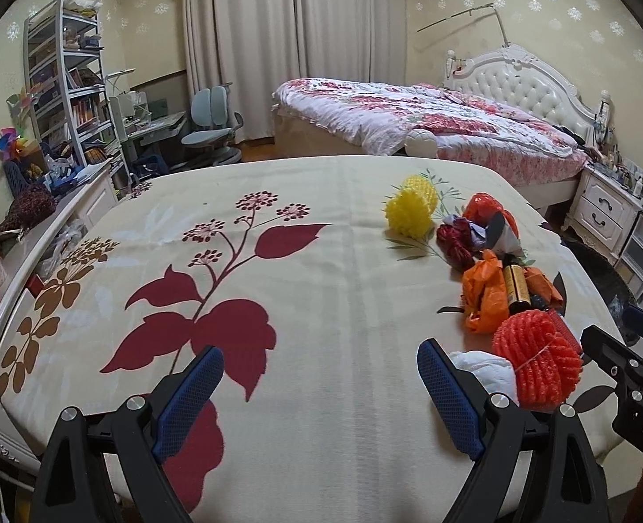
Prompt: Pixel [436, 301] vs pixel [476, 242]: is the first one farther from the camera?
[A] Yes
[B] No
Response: B

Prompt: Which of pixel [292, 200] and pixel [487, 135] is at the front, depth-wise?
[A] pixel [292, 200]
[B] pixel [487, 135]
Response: A

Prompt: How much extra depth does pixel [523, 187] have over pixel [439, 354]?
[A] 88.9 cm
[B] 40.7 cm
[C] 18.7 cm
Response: A

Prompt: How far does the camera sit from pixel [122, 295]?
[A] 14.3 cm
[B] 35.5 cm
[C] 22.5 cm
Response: C

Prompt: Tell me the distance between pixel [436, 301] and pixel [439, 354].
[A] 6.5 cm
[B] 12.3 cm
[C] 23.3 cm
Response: B

